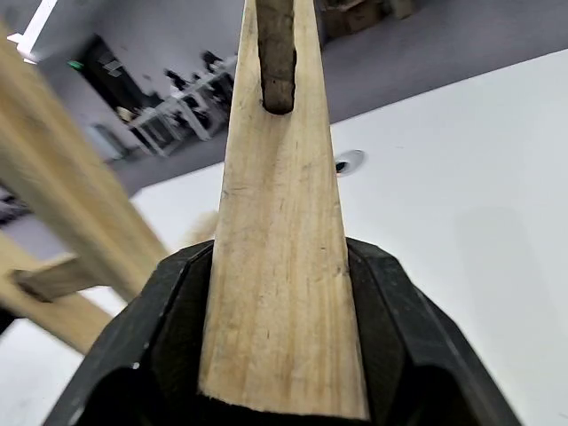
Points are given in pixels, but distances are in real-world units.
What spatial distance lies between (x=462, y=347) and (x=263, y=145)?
8.3 cm

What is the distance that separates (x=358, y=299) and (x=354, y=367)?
0.017 meters

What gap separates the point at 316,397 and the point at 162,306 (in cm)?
4.2

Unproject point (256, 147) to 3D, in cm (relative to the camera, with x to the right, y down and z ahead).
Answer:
(-0.9, -3.0, 9.9)

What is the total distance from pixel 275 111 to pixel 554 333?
0.604 feet

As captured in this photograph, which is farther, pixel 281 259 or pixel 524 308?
pixel 524 308

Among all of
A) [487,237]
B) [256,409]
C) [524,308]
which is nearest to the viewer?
[256,409]

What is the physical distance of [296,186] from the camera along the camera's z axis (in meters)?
0.092

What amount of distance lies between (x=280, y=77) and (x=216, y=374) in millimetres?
95

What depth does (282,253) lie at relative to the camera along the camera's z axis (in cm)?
8.2

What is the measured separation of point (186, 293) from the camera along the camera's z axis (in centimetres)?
6.8

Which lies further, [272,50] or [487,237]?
[487,237]

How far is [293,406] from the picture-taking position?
0.064 meters

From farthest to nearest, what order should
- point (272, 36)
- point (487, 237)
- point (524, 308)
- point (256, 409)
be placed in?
1. point (487, 237)
2. point (524, 308)
3. point (272, 36)
4. point (256, 409)

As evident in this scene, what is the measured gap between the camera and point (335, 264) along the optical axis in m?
0.079

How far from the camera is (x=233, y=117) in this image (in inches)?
4.21

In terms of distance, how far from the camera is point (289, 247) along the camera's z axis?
0.083m

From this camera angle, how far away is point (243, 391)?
66 mm

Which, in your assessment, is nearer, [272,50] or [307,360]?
[307,360]

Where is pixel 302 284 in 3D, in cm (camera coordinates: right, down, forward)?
(0.6, 1.6, 7.7)

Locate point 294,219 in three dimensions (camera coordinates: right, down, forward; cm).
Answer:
(0.4, -0.3, 8.7)

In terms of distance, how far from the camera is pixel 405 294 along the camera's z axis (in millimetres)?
61

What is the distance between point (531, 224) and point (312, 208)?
19.6cm
